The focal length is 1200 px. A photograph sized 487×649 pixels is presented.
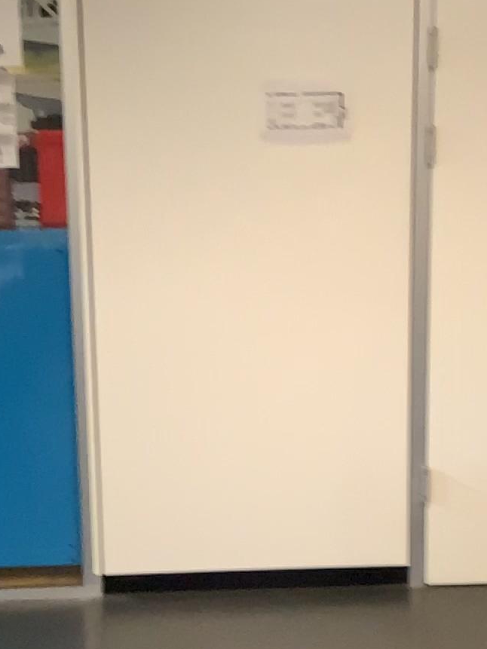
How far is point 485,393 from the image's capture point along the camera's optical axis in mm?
4073

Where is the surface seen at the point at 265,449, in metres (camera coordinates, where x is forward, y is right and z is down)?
(4.04, 0.07, 0.42)

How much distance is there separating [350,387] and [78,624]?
1.18 m

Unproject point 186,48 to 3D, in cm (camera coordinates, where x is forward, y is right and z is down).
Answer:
(383, -18, -87)

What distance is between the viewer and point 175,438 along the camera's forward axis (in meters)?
4.01

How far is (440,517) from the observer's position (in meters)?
4.11

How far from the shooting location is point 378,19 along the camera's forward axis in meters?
3.86

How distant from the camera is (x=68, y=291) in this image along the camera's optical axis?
398 cm

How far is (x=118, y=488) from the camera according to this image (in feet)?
13.2

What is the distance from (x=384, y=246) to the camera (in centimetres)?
397

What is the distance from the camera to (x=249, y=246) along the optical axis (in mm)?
3938

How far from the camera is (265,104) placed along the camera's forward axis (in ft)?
12.7

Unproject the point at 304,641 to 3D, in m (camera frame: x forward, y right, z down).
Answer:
(3.64, 0.19, 0.97)
